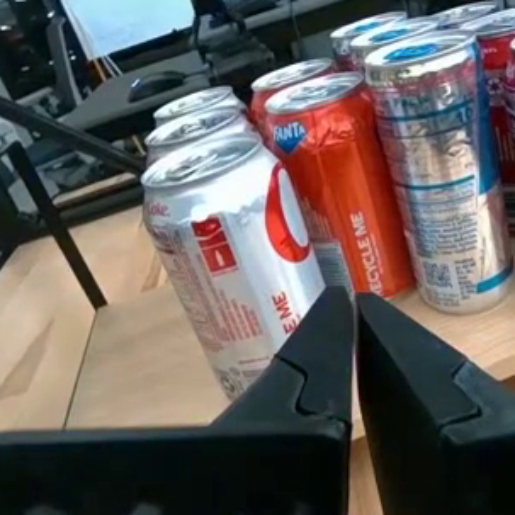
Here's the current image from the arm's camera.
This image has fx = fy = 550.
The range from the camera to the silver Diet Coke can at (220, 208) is 8.4 inches.
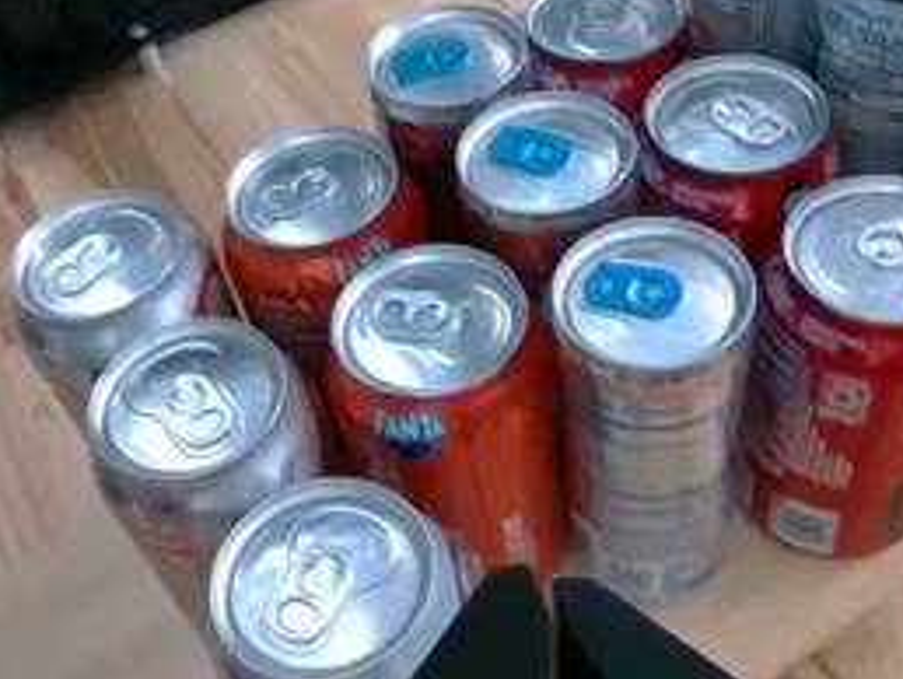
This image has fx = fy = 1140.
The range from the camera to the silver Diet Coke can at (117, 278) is 13.2 inches.
